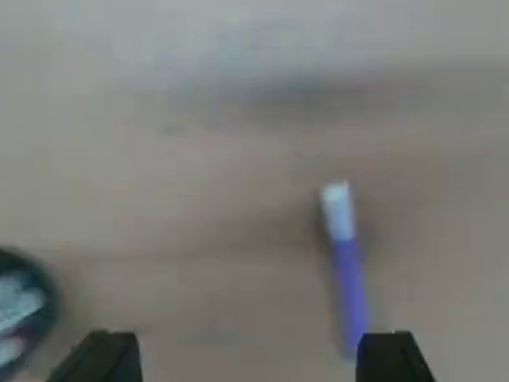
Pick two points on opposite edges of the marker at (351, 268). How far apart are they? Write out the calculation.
Physical span ≈ 2.1 cm
Edge pixels: (332, 272), (364, 267)
Apparent span = √((364 − 332)² + (272 − 267)²) = 32 px
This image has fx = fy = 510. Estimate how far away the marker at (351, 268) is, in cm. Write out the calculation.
Depth = focal length × physical span ÷ apparent span = 510 × 2.1 ÷ 32 = 33.5 cm
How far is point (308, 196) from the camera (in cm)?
33.0
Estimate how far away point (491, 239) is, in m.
0.337
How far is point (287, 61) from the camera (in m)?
0.307
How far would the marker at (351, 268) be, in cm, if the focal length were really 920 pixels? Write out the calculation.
Depth = focal length × physical span ÷ apparent span = 920 × 2.1 ÷ 32 = 60.4 cm
